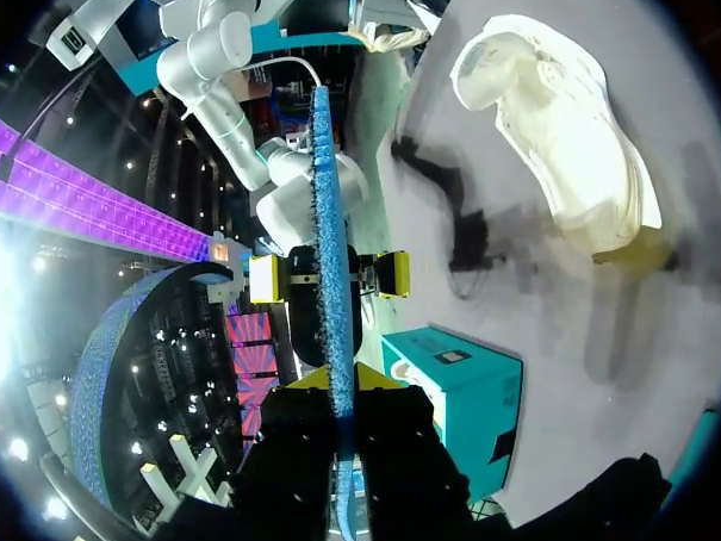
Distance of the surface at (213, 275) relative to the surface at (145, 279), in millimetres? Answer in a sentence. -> The estimated distance from the surface at (213, 275) to the surface at (145, 279) is 1934 mm.
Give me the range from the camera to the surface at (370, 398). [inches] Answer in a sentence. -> The distance between the lens and the surface at (370, 398) is 3.1 in.
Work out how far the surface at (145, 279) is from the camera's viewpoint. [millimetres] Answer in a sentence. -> The range from the camera to the surface at (145, 279) is 3612 mm.
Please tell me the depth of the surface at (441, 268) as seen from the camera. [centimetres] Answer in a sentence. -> The surface at (441, 268) is at a depth of 55.5 cm.
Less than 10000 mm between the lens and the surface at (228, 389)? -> yep
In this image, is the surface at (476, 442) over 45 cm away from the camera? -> nope
